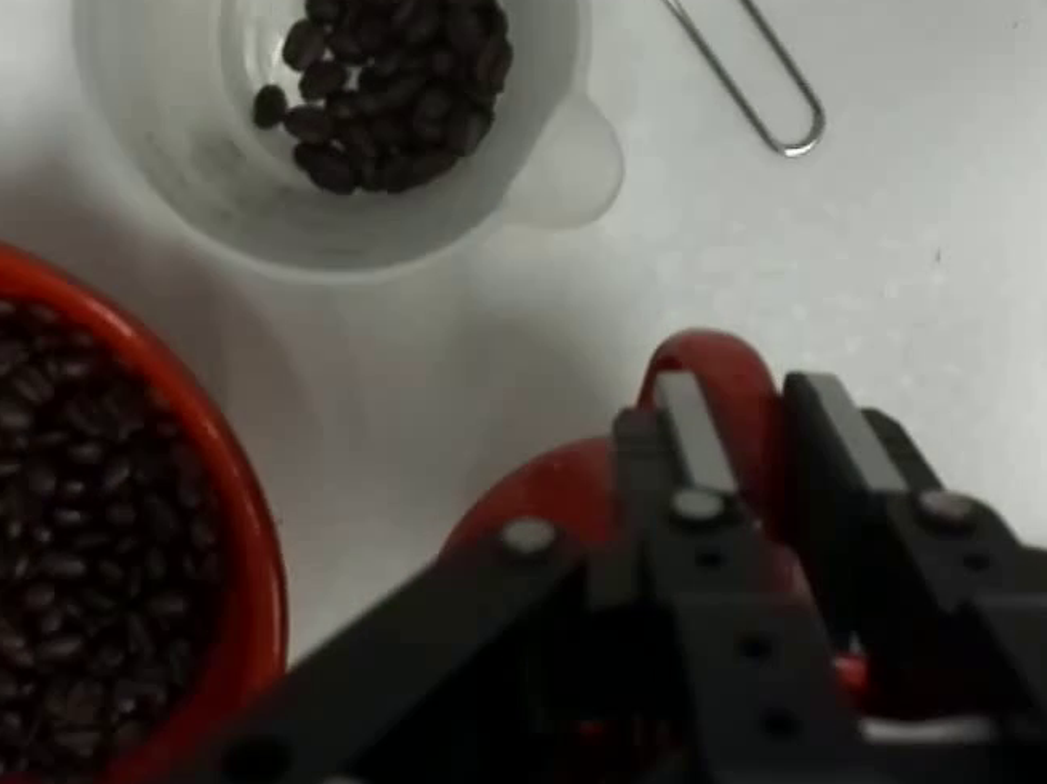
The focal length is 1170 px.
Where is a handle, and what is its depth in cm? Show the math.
Position in the image: (567, 184)
Edges: (543, 228), (606, 117)
Size in pixels = √((606 − 543)² + (228 − 117)²) = 128 px
Actual size ≈ 3.0 cm
Depth = focal length × actual size ÷ size in pixels = 1170 × 3.0 ÷ 128 = 27.4 cm
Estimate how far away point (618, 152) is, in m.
0.28
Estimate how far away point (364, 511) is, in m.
0.29
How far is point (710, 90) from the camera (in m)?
0.28
